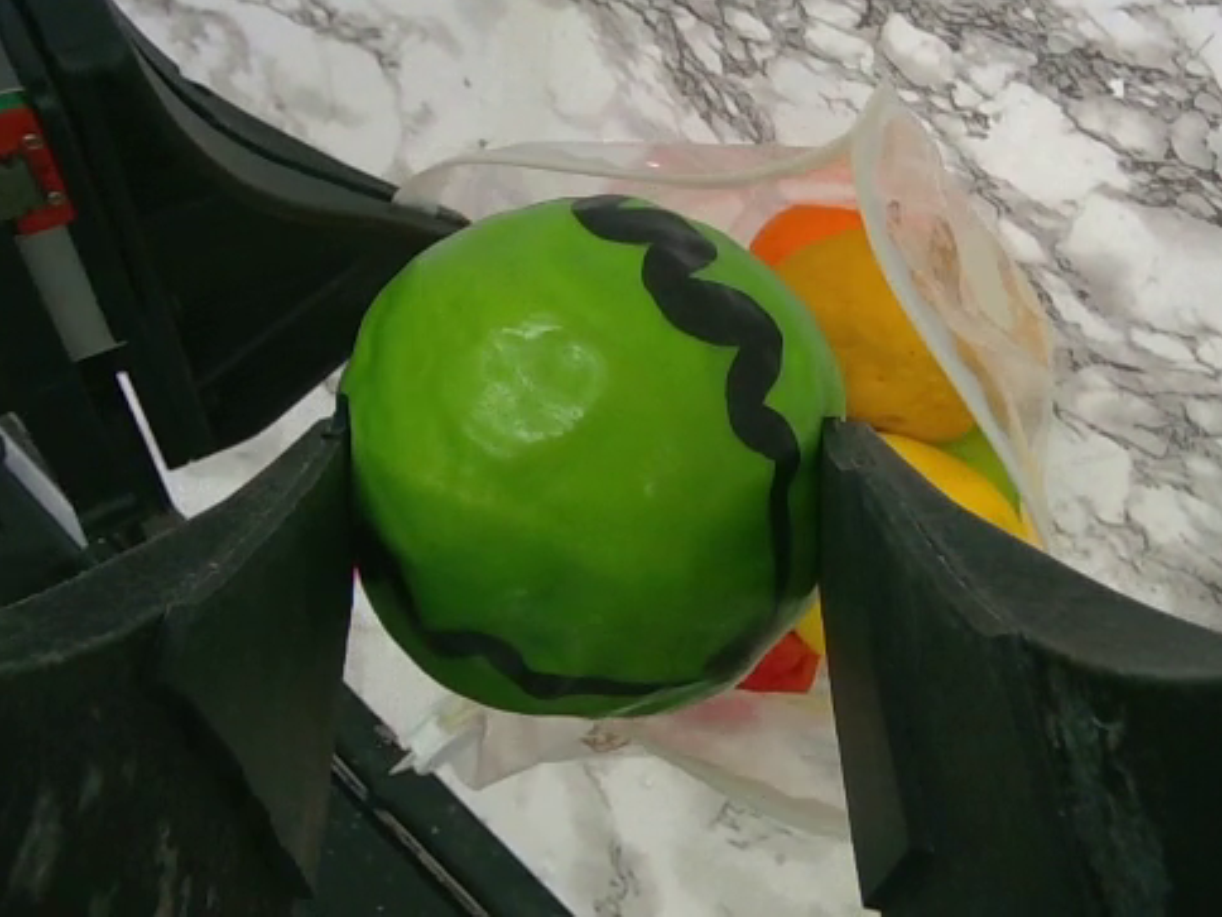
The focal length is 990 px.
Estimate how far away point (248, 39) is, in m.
0.50
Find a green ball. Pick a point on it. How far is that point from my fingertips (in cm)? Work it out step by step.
Where the fingertips would meet: at (612, 448), depth ≈ 14.9 cm
Green ball: at (589, 392), depth ≈ 11.8 cm
Forward = object depth − fingertip depth = 11.8 − 14.9 = -3.1 cm
Right of the fingertips ≈ -0.2 cm
Down from the fingertips ≈ -1.1 cm
Distance = √(forward² + right² + down²) = √((-3.1)² + (-0.2)² + (-1.1)²) = 3.3 cm
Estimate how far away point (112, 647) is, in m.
0.07
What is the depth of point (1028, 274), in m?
0.40
